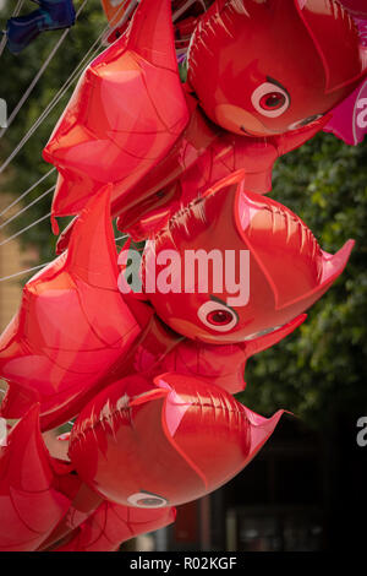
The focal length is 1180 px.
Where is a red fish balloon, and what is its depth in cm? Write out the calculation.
Position in the image: (164, 440)
Opposite edges: (69, 452), (274, 425)
Apparent size = sqrt((274 - 69)^2 + (452 - 425)^2) = 207 px
Physical size ≈ 36.0 cm
Distance from the camera = focal length * physical size / apparent size = 1180 * 36.0 / 207 = 205.2 cm
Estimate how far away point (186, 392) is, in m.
2.040
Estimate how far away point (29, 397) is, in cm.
215.5
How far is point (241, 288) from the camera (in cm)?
201.3
